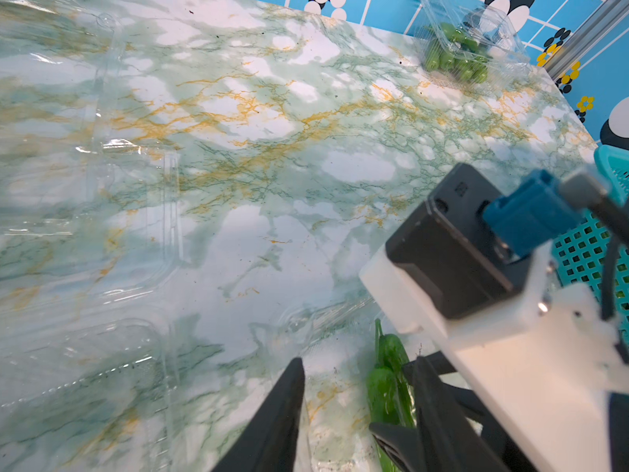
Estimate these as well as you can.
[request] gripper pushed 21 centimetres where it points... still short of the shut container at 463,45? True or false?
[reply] true
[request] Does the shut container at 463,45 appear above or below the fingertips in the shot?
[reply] above
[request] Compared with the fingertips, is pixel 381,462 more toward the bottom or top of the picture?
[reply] bottom
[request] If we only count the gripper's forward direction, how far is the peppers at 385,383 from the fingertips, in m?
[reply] 0.052
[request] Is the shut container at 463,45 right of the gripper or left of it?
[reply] right
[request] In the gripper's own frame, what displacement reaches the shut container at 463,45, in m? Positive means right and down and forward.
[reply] (0.157, -0.128, 0.384)
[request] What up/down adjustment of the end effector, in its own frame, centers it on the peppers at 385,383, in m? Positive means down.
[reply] 0.086
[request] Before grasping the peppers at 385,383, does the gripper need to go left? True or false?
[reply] false
